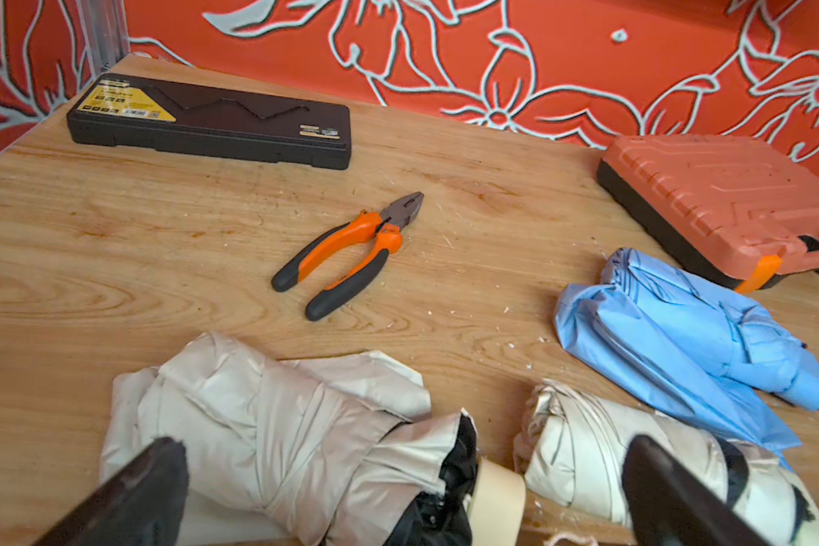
Estimate the left/right move needed to align the gripper with the cream umbrella at column 298, row 441. I need it in m. Answer: Left: 0.047 metres.
From the fingertips, how far forward (along the gripper axis) is the cream umbrella at column 298, row 441? I need it in m. Answer: 0.070 metres.
